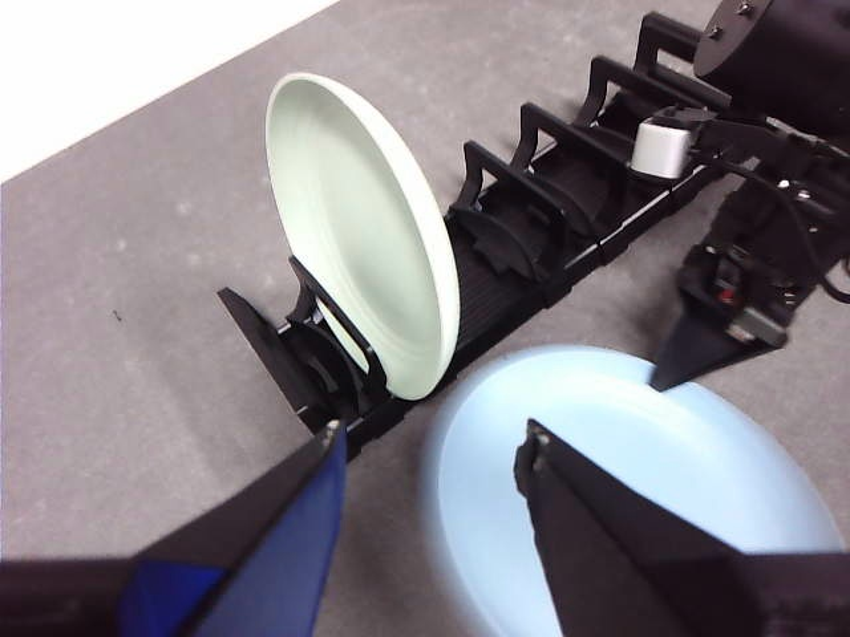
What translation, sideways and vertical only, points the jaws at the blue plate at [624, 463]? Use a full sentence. The gripper is lined up with the blue plate at [624, 463] once it moves 11.1 centimetres right and 13.1 centimetres down.
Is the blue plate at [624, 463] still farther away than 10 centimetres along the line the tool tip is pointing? Yes.
